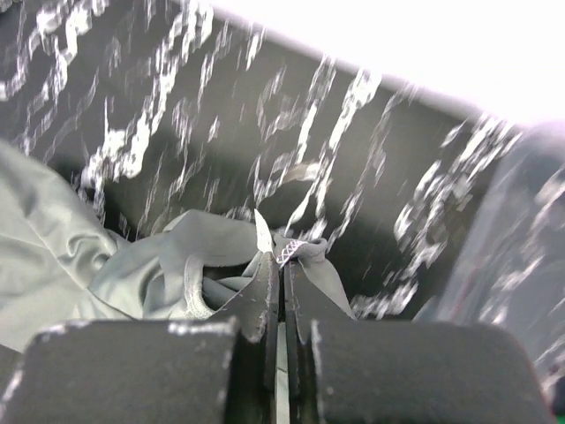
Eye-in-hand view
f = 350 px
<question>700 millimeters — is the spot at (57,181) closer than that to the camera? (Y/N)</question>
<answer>Y</answer>
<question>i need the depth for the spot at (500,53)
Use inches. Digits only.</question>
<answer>12.6</answer>
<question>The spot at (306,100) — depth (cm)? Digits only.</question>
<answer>37.4</answer>
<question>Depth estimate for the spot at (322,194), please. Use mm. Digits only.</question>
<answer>359</answer>
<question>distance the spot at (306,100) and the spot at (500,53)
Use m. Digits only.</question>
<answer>0.188</answer>
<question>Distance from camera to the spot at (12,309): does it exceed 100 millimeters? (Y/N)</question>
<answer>Y</answer>
